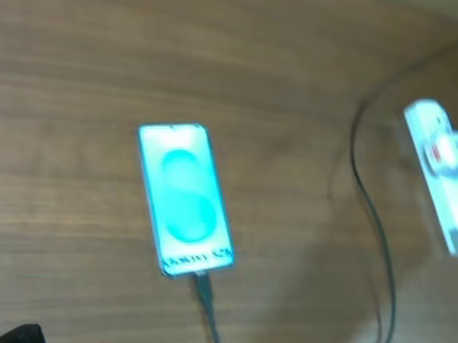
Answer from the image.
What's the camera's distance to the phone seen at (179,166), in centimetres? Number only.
45.3
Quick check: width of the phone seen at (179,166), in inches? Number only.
2.7
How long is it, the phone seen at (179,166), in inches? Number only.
5.7
